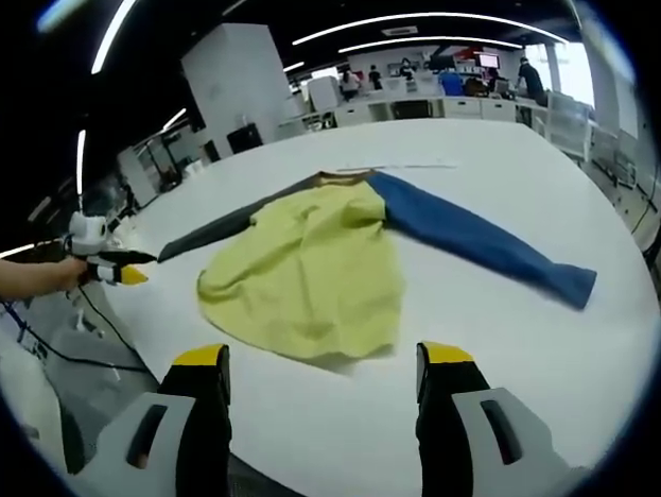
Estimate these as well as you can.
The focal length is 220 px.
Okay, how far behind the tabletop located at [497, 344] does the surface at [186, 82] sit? ~206 centimetres
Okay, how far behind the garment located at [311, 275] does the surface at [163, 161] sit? ~387 centimetres
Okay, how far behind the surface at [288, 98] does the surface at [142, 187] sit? ~194 centimetres
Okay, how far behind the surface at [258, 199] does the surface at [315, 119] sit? ~199 centimetres
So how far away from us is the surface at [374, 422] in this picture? ~14 centimetres
